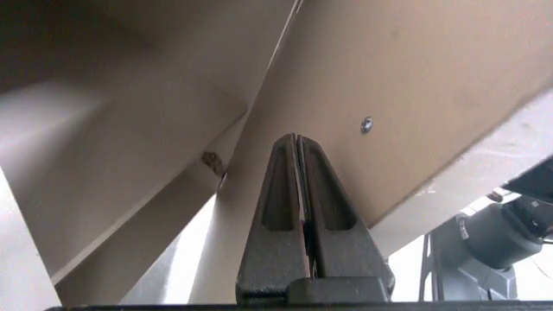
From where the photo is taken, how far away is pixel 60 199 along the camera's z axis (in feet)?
0.855

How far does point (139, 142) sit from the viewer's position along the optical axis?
1.134ft

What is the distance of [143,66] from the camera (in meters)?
0.448

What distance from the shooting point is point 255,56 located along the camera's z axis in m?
0.448

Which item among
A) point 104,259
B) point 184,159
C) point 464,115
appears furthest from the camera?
point 104,259

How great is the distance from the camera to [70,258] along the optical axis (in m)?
0.235

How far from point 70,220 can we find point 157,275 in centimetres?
41.5

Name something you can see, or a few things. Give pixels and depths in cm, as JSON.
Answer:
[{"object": "small screw", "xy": [365, 125], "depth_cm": 13.1}]

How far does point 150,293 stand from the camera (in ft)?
1.928

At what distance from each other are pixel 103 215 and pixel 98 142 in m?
0.097

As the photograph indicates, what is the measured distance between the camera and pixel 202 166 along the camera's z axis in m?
0.671

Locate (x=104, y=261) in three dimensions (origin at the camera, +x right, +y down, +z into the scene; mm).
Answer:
(-299, 180, 486)

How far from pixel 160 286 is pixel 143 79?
0.439 m

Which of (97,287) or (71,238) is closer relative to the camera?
(71,238)

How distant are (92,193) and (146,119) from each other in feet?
0.432

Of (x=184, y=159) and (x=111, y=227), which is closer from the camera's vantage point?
(x=111, y=227)

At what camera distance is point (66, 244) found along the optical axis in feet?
0.787

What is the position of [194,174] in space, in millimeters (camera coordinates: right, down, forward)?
(-194, 39, 671)
